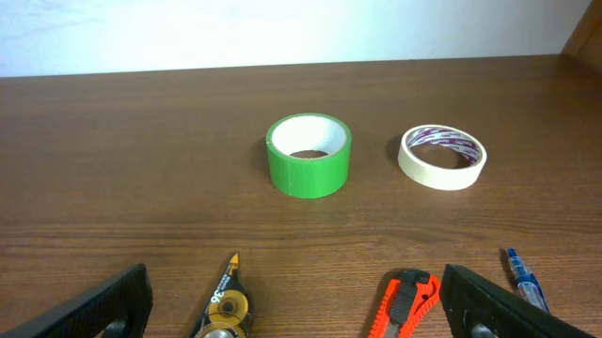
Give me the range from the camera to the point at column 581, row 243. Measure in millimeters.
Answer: approx. 271 millimeters
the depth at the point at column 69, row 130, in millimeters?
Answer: approx. 441 millimeters
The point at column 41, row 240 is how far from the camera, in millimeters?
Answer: approx. 291 millimeters
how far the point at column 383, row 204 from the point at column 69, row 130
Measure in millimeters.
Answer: approx. 450 millimeters
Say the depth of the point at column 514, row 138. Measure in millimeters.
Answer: approx. 394 millimeters
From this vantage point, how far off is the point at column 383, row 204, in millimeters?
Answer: approx. 313 millimeters
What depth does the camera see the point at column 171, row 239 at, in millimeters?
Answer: approx. 287 millimeters
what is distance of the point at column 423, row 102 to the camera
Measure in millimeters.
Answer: approx. 471 millimeters
